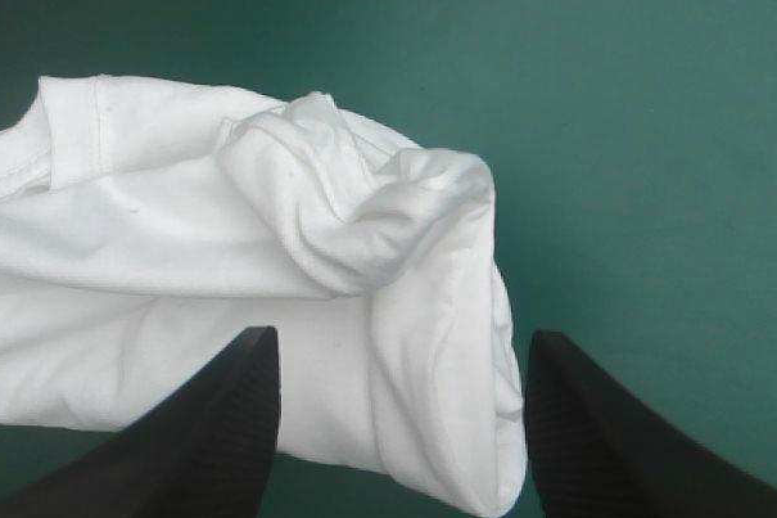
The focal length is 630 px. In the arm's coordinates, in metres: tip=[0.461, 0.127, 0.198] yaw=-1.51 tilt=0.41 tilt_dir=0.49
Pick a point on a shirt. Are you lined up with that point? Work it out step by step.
Shirt: at (179, 223)
Going straight down, the gripper lands at: (435, 323)
Error right in the picture ~ -0.084 m
Error up in the picture ~ 0.027 m
Picture right, in the arm's axes = (cos(yaw), sin(yaw)) = (cos(-1.51), sin(-1.51)) = (0.061, -0.998)
Picture up, in the arm's axes = (-sin(yaw), cos(yaw)) = (0.998, 0.061)
Move = error right * picture right + error up * picture up = -0.084 * (0.061, -0.998) + 0.027 * (0.998, 0.061) = (0.022, 0.085) m
Goal = tip + move = (0.461, 0.127) + (0.022, 0.085) = (0.483, 0.212) m
Length of the move = sqrt(0.022**2 + 0.085**2) = 0.088 m
Lined up (within 0.02 m)? 0.088 >= 0.02, so no
